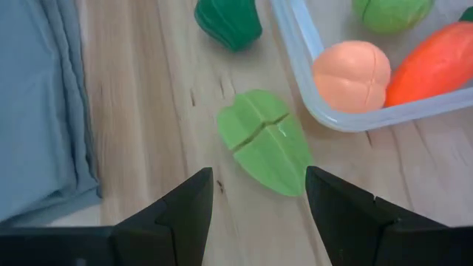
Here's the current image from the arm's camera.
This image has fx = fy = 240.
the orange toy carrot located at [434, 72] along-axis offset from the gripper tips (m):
0.056
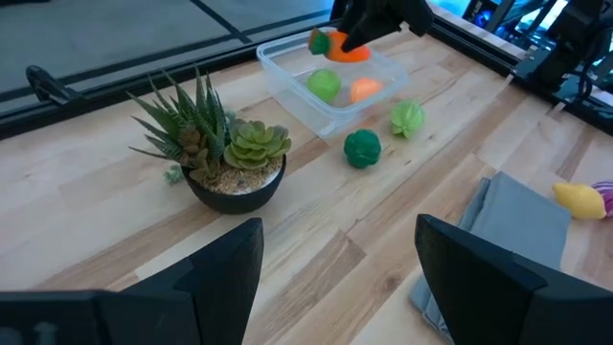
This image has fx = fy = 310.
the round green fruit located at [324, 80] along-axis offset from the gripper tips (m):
0.376
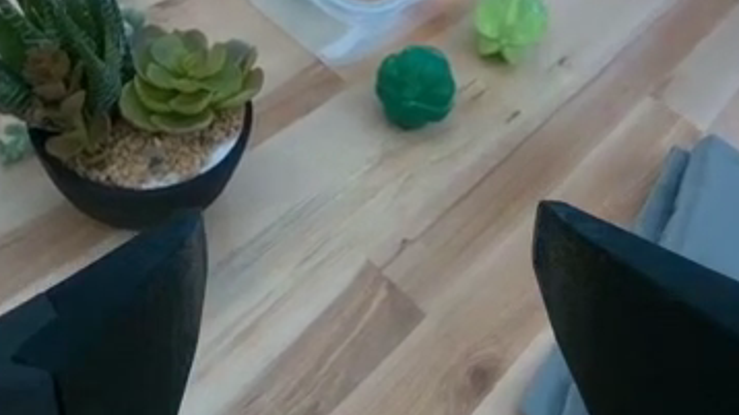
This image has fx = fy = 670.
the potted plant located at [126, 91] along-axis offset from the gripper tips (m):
0.182
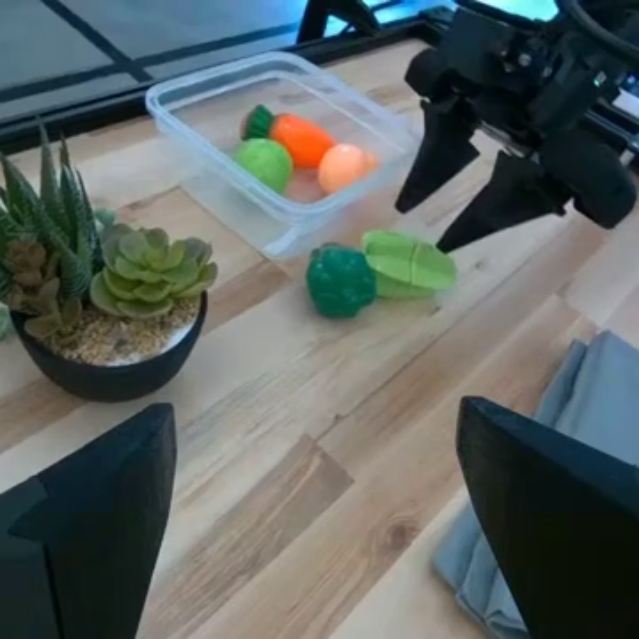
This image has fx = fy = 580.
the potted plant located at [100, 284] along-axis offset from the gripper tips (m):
0.179
